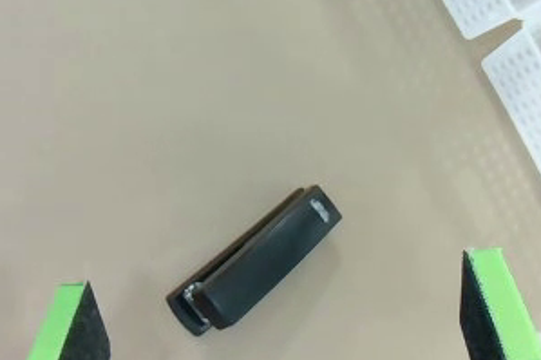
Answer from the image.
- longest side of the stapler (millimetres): 121
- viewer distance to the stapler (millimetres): 378
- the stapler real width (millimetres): 35
